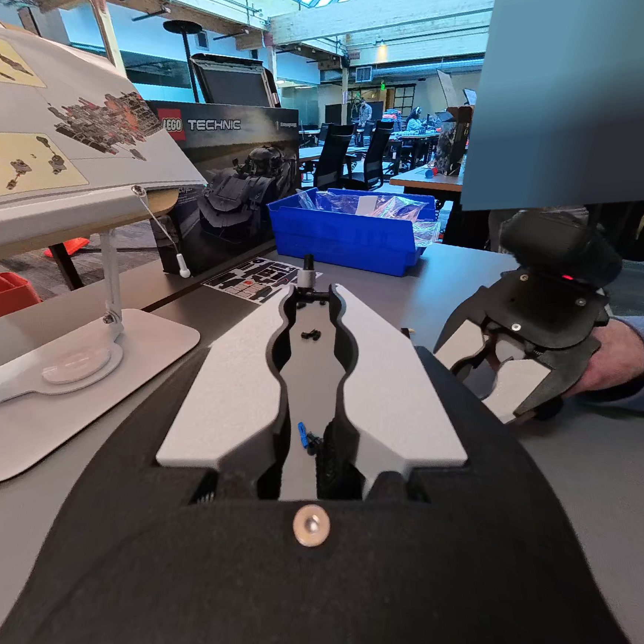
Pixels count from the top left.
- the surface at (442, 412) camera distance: 7 cm
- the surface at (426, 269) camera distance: 56 cm
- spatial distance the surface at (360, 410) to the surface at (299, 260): 55 cm
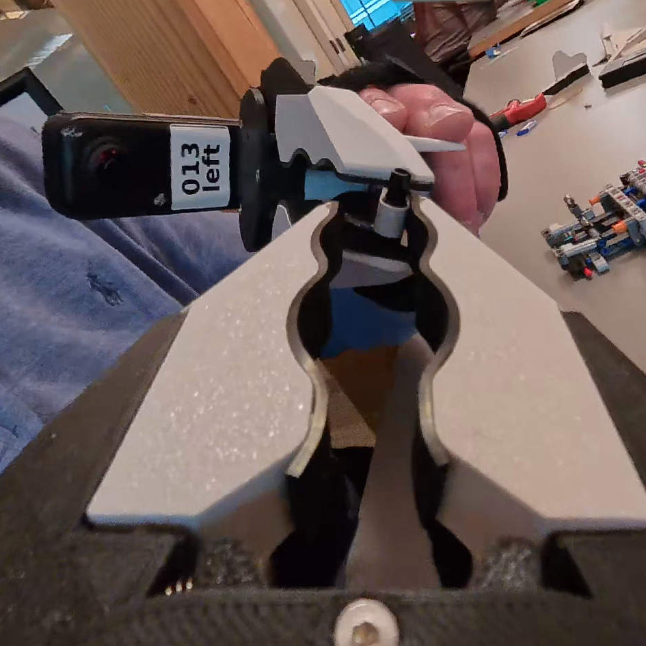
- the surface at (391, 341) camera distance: 41 cm
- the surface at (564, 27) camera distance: 131 cm
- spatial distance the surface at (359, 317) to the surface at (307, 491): 33 cm
